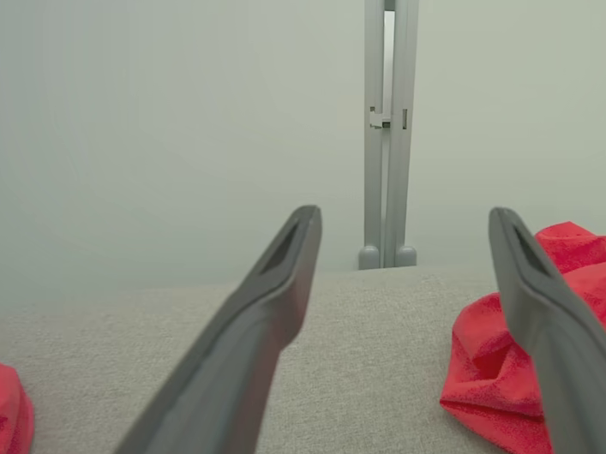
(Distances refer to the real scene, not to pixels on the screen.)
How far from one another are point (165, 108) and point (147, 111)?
0.085 feet

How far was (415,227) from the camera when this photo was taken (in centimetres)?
78.3

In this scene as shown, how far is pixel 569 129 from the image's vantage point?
708 millimetres

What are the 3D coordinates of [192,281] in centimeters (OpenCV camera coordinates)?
(-19.3, 9.6, 81.6)

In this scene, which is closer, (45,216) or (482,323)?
(482,323)

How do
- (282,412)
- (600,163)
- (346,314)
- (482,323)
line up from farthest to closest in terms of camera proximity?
(600,163), (346,314), (282,412), (482,323)

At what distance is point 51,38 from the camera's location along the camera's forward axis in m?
0.64

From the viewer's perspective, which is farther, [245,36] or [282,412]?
[245,36]

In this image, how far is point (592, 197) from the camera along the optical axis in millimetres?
770

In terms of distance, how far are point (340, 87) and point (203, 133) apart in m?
0.23

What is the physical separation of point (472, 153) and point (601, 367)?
0.73 meters

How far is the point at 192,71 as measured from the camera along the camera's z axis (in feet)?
2.19

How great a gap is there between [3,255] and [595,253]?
0.86 m

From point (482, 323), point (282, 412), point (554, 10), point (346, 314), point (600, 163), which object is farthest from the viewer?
point (600, 163)

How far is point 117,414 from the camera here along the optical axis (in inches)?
12.65

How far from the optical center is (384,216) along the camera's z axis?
2.558ft

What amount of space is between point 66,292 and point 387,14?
0.72 meters

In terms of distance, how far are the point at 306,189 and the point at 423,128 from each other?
9.17 inches

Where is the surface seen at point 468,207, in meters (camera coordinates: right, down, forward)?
(0.317, -0.036, 0.768)

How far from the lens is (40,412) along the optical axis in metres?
0.33

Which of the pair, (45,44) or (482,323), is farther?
(45,44)

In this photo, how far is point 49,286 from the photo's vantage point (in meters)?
0.81

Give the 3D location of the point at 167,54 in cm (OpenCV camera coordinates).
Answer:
(-19.9, -25.8, 65.6)
